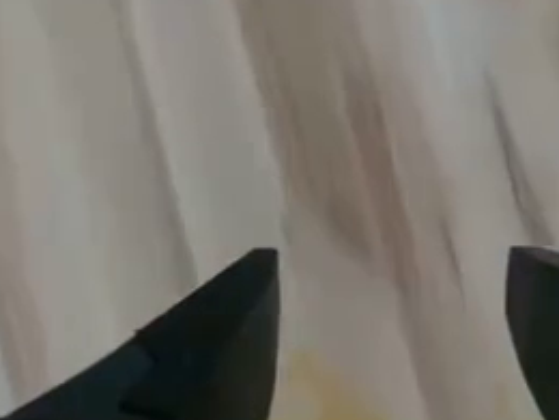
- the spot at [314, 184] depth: 0.318 m
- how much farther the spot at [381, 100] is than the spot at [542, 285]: 0.215 m
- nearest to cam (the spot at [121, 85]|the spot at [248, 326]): The spot at [248, 326]
